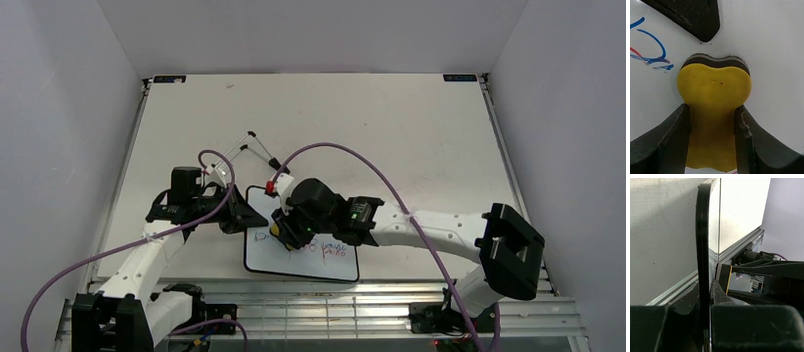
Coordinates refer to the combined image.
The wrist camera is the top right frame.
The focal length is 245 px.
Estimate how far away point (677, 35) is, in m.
0.14
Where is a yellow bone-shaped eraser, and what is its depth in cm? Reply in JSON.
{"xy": [710, 92], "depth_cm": 13.1}
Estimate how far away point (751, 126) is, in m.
0.11
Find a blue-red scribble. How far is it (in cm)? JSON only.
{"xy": [639, 48], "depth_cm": 13.5}
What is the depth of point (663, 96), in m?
0.15
